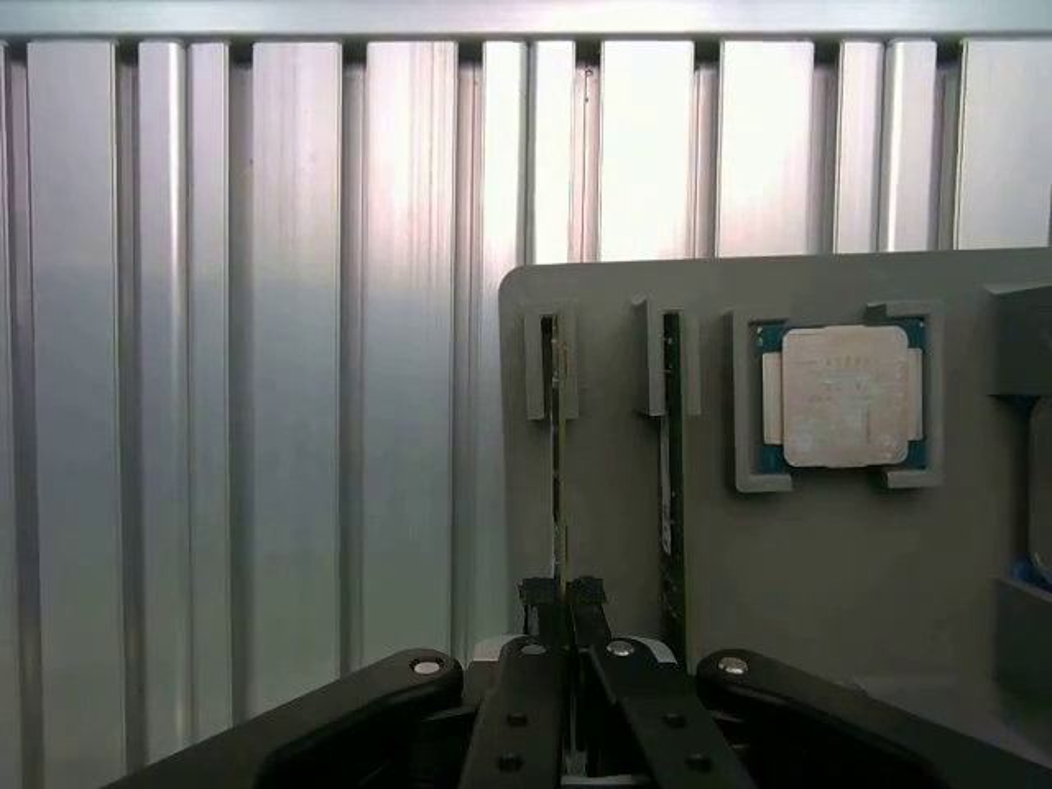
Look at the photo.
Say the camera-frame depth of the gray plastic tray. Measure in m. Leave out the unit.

0.210

